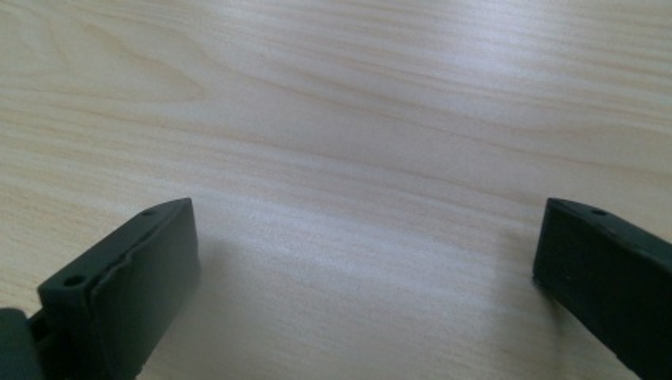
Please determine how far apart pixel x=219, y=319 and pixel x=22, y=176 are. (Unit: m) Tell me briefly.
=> The vector from pixel x=219, y=319 to pixel x=22, y=176 has a length of 0.086 m.
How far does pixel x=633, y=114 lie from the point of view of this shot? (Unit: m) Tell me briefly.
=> Measured from the camera, pixel x=633, y=114 is 0.116 m away.
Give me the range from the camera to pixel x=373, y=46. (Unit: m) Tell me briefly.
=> Pixel x=373, y=46 appears at a camera distance of 0.130 m.
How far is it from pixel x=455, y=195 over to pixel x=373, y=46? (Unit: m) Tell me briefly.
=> The distance of pixel x=455, y=195 from pixel x=373, y=46 is about 0.065 m.
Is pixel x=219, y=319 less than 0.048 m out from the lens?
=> No.
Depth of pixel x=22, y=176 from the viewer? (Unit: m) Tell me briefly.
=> In this image, the depth of pixel x=22, y=176 is roughly 0.116 m.
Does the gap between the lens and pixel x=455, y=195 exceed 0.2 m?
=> No.
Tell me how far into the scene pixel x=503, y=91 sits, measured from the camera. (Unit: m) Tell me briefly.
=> The distance between the lens and pixel x=503, y=91 is 0.121 m.
